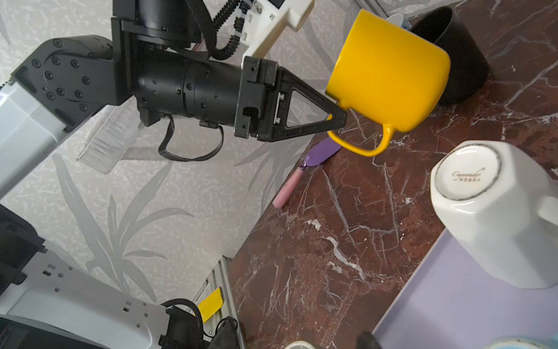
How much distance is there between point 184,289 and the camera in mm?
792

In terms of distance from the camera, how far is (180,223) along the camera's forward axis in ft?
2.46

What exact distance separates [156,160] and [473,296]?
0.66 metres

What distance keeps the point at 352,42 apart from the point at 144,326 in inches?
16.72

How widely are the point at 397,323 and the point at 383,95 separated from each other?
0.23 meters

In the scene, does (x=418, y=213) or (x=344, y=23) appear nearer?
(x=418, y=213)

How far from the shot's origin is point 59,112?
0.854 ft

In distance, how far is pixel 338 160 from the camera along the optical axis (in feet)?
1.89

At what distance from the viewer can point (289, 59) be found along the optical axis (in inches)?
28.79

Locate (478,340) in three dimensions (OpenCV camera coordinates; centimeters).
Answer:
(17.3, 13.5, 24.0)

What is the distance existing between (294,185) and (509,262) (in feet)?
1.48

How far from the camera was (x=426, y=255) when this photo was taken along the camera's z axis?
305 millimetres

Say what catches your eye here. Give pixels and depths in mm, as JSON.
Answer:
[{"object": "glossy yellow cylindrical mug", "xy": [386, 71], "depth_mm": 249}]

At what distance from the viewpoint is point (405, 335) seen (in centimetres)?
29.2

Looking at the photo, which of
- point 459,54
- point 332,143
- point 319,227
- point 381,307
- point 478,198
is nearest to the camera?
point 478,198

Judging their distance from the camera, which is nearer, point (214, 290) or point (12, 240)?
point (12, 240)

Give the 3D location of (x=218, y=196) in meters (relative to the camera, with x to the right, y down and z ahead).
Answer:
(-0.155, 0.055, 0.759)

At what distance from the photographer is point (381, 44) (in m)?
0.25
